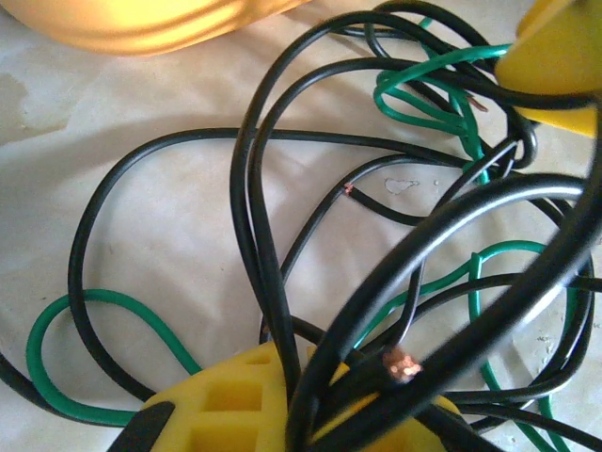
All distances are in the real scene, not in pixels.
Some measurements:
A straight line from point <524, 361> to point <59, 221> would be 14.4 cm long.
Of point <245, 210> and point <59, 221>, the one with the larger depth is point <59, 221>.
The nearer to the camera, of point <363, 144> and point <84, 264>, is point <84, 264>.
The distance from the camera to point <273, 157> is 11.8 cm.
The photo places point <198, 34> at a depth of 11.3 cm.
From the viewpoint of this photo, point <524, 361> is 11.5 cm away.
